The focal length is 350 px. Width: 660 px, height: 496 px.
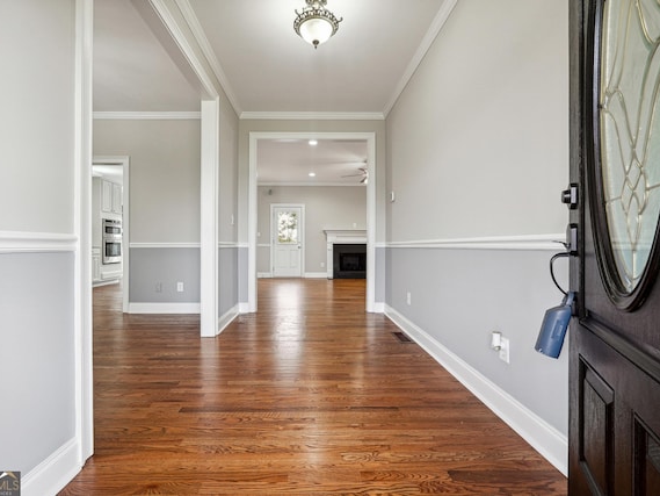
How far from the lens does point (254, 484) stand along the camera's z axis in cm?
123

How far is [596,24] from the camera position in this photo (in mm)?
758

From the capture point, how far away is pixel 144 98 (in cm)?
380

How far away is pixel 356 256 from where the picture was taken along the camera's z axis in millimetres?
8982

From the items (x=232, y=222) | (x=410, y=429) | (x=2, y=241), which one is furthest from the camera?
(x=232, y=222)

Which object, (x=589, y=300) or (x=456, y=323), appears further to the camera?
(x=456, y=323)

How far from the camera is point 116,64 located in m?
3.12

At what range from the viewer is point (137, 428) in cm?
158

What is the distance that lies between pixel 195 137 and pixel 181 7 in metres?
2.08

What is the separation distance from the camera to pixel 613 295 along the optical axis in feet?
2.28

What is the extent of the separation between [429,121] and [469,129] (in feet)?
2.45

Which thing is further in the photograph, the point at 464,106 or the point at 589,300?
the point at 464,106

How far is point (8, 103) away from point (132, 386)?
162 centimetres

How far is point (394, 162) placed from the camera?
3.90m

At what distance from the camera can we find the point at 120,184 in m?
7.46

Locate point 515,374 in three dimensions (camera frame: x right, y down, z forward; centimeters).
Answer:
(85, 58, 165)

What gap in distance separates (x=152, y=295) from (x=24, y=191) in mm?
3510

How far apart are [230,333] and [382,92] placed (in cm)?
289

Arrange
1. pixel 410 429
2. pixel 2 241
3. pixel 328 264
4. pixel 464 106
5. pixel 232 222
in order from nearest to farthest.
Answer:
pixel 2 241 < pixel 410 429 < pixel 464 106 < pixel 232 222 < pixel 328 264

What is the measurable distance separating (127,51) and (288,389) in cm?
299

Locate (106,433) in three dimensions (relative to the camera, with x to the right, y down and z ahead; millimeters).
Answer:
(-988, 818, 1526)

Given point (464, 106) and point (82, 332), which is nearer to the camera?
point (82, 332)

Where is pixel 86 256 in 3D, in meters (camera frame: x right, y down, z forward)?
(-0.94, 0.03, 1.34)
